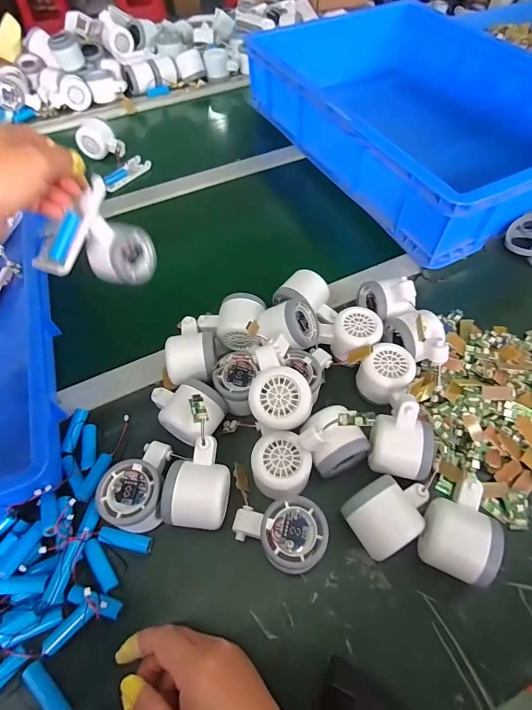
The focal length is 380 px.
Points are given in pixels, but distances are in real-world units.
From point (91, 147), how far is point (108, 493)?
0.651 m

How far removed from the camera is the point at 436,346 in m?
0.415

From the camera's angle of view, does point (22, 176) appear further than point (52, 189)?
No

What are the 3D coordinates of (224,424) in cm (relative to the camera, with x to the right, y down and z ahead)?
(-4.6, 7.8, 42.4)

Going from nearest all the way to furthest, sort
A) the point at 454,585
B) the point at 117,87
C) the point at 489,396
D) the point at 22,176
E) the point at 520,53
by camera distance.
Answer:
the point at 22,176 → the point at 454,585 → the point at 489,396 → the point at 520,53 → the point at 117,87

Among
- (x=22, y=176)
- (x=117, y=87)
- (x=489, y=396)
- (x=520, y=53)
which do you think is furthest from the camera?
(x=117, y=87)

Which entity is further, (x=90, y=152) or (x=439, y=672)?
(x=90, y=152)

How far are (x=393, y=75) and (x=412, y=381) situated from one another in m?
0.754

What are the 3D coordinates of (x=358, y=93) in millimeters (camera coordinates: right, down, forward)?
(205, -579, 838)

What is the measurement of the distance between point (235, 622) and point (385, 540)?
15.1 cm

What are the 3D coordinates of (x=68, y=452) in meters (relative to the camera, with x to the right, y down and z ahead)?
(-0.212, 0.105, 0.411)

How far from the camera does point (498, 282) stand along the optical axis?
53.3 cm

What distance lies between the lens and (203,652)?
27.2cm

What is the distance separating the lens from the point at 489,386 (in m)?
0.423

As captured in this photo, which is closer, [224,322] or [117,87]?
[224,322]

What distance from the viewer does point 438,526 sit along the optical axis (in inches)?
12.84

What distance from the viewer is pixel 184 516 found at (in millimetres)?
344

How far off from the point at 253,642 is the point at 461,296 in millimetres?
476

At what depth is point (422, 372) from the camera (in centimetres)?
46.0

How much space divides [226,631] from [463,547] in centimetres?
21.7

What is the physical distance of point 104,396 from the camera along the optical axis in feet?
1.532

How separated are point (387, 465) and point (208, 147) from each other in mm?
1014

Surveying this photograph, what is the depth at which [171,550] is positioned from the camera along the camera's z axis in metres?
0.375
